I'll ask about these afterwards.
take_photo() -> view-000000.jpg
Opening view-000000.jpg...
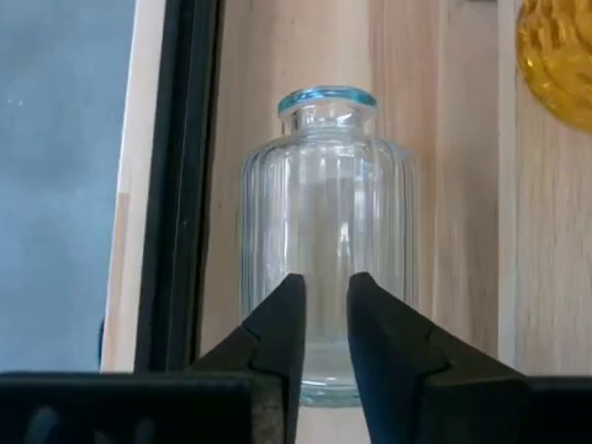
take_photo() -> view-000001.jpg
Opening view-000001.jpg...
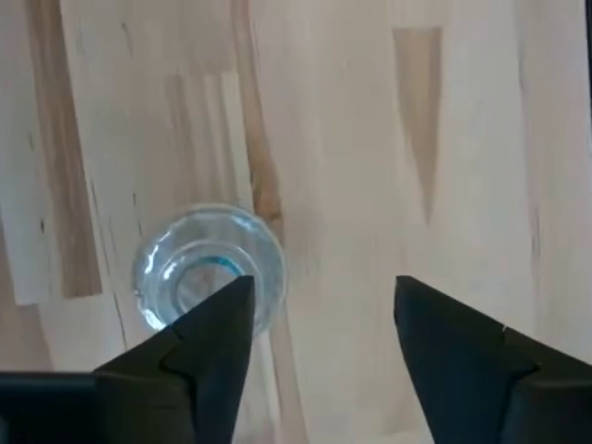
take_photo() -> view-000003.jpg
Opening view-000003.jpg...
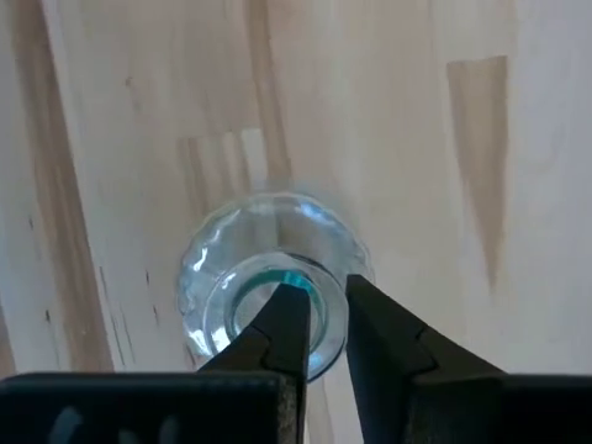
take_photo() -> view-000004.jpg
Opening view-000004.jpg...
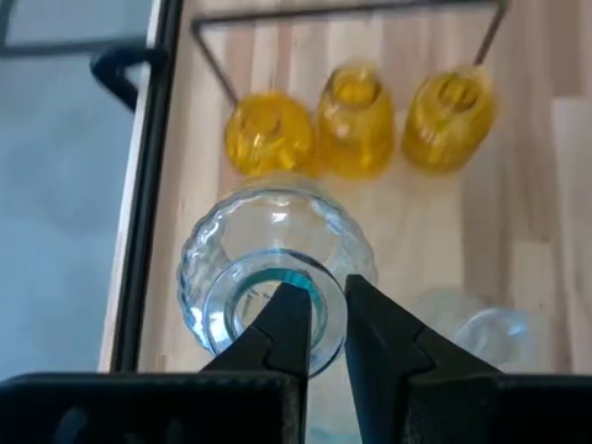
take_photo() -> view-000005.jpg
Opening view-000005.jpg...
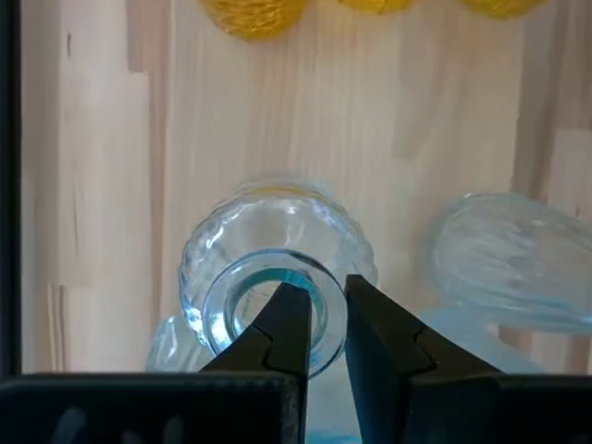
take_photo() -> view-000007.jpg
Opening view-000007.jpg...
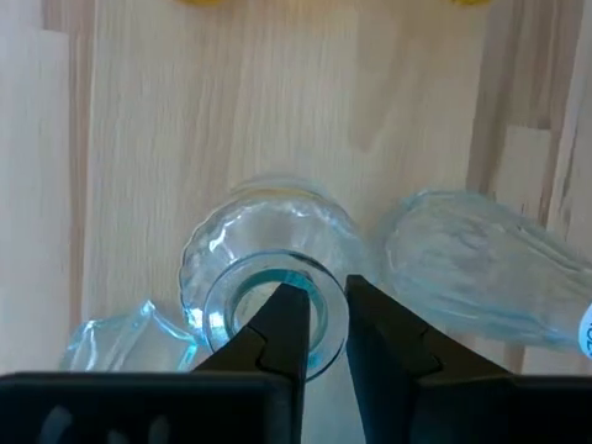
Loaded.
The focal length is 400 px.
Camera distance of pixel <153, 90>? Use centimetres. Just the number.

19.2

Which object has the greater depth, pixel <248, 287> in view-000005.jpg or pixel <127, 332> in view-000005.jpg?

pixel <127, 332> in view-000005.jpg

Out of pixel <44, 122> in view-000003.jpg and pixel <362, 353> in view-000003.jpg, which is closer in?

pixel <362, 353> in view-000003.jpg

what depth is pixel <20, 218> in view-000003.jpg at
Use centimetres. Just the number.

17.9

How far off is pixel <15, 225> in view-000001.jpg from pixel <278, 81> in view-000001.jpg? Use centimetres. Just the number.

16.1

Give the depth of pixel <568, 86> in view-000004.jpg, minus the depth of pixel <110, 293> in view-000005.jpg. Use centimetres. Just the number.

12.4

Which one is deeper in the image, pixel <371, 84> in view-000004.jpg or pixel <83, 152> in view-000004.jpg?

pixel <83, 152> in view-000004.jpg

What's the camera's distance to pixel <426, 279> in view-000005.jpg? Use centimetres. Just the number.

23.3

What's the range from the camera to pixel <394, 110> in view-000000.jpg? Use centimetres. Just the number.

14.9

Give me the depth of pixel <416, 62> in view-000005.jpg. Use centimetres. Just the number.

22.4

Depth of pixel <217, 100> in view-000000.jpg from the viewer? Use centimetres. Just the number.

15.5

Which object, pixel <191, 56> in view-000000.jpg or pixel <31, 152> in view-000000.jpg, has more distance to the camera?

pixel <31, 152> in view-000000.jpg

